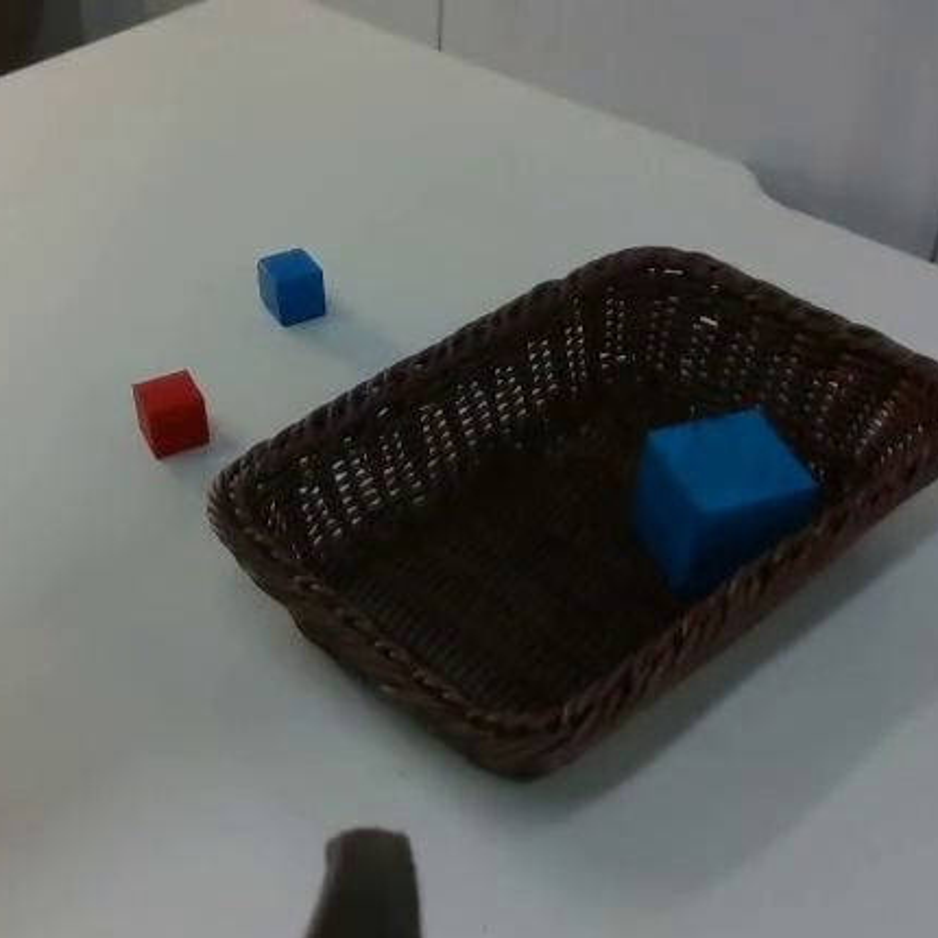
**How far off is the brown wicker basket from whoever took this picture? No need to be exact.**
597 mm

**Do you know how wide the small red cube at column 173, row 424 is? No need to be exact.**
33 mm

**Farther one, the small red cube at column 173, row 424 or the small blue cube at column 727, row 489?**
The small red cube

